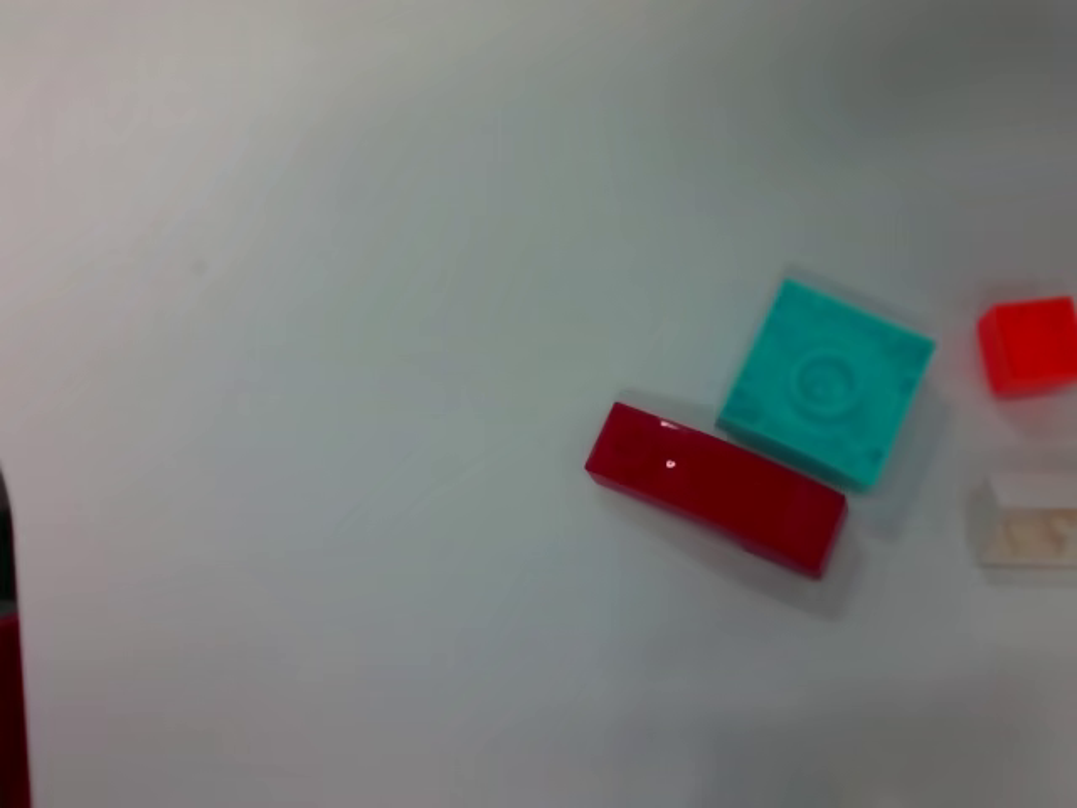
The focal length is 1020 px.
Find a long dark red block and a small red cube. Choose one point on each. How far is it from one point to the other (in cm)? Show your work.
Long dark red block: at (783, 514), depth ~ 19.2 cm
Small red cube: at (1030, 335), depth ~ 19.7 cm
Gap in the image plane ~ 5.9 cm
Depth gap = 19.7 - 19.2 = 0.5 cm
Distance = sqrt(gap in the image plane**2 + depth gap**2) = sqrt(5.9**2 + 0.5**2) = 5.9 cm
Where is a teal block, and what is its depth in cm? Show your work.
Location: (825, 388)
Opposite edges: (791, 465), (859, 309)
Size in the image = sqrt((859 - 791)**2 + (465 - 309)**2) = 170 px
Actual size ~ 3.4 cm
Depth = focal length * actual size / size in the image = 1020 * 3.4 / 170 = 20.4 cm
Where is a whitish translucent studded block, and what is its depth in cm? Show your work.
Location: (1022, 512)
Opposite edges: (1023, 473), (1023, 564)
Size in the image = 564 - 473 = 91 px
Actual size ~ 1.7 cm
Depth = focal length * actual size / size in the image = 1020 * 1.7 / 91 = 19.1 cm
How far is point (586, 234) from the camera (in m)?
0.218
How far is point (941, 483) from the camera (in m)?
0.201
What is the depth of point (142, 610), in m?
0.202
